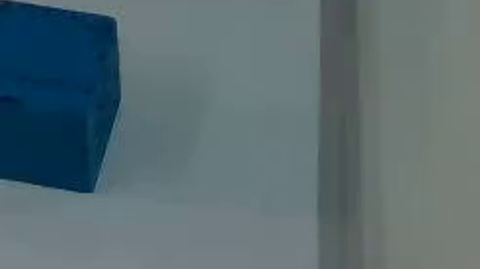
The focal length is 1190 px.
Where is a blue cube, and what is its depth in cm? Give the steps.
Position in the image: (38, 92)
Edges: (22, 179), (52, 8)
Size in pixels = sqrt((52 - 22)**2 + (179 - 8)**2) = 174 px
Actual size ~ 6.7 cm
Distance = focal length * actual size / size in pixels = 1190 * 6.7 / 174 = 45.8 cm
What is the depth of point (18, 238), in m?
0.447
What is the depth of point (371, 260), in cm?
44.6
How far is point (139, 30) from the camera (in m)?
0.516
